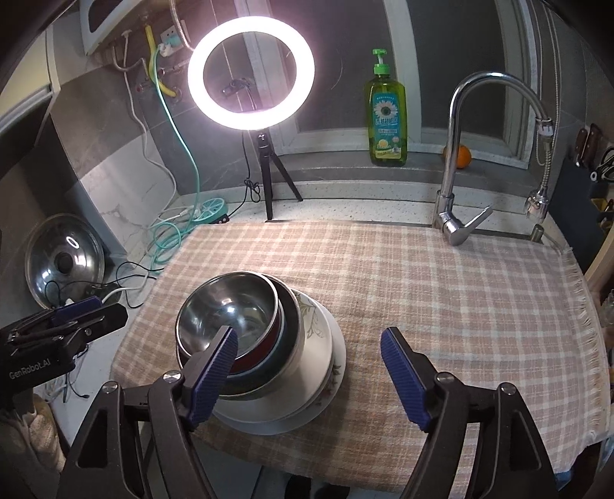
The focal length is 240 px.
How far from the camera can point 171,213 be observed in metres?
0.70

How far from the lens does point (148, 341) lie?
35.4cm

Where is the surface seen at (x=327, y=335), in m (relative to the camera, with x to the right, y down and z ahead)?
(0.022, 0.078, 0.262)

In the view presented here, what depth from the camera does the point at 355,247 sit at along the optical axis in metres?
0.42

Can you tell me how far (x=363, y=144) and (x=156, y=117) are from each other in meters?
0.63

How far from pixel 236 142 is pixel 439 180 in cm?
52.5

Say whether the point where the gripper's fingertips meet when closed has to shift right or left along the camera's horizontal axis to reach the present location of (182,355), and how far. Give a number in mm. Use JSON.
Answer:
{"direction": "left", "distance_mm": 119}

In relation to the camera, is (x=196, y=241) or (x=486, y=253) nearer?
(x=486, y=253)

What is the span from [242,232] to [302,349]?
1.191 ft

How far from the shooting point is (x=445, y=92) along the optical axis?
0.43 meters

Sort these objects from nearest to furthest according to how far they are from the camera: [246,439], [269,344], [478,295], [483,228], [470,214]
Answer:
[269,344] → [246,439] → [478,295] → [483,228] → [470,214]

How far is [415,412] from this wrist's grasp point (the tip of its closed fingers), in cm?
7.4

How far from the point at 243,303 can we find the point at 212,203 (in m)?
0.52

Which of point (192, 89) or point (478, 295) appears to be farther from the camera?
point (192, 89)

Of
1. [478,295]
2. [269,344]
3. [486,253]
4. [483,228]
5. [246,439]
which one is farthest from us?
[483,228]

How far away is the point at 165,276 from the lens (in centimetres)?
45.9

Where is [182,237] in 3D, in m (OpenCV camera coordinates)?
(-0.363, -0.084, 0.614)

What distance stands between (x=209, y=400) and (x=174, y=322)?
1.207 ft

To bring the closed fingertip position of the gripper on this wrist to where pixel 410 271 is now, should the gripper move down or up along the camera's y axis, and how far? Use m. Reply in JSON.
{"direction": "up", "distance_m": 0.028}

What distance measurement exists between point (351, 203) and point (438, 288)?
327 millimetres

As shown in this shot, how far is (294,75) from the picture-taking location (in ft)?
1.10

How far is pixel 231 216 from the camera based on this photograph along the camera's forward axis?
63.6 cm

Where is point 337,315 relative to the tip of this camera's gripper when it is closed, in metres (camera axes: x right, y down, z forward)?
(0.040, 0.032, 0.199)

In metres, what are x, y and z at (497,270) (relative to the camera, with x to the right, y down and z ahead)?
(0.328, 0.007, 0.315)

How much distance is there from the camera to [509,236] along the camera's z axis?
0.39m

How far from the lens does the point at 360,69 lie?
17.38 inches

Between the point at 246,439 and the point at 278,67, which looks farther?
the point at 278,67
